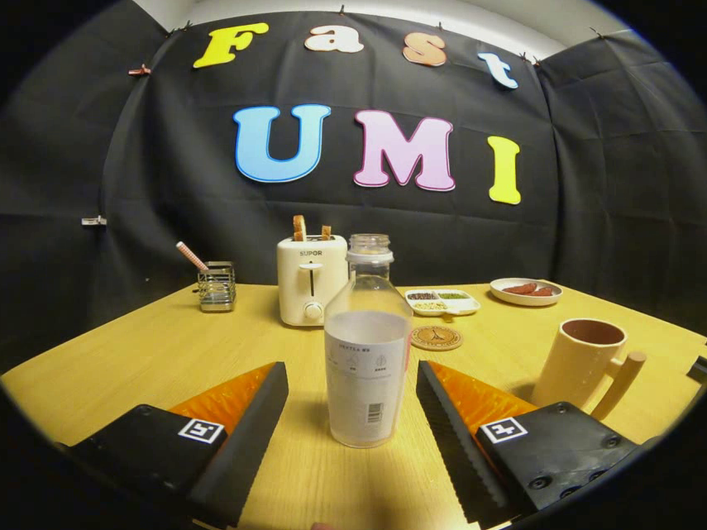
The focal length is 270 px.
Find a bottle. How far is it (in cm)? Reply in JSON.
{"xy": [366, 351], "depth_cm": 15.5}
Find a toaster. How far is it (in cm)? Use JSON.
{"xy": [310, 279], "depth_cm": 42.3}
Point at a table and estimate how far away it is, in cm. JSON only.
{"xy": [153, 351], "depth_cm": 29.9}
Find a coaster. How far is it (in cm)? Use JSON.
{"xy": [437, 337], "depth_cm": 40.8}
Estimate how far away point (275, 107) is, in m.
0.700
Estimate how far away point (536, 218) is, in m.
0.923
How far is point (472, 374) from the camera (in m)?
0.299
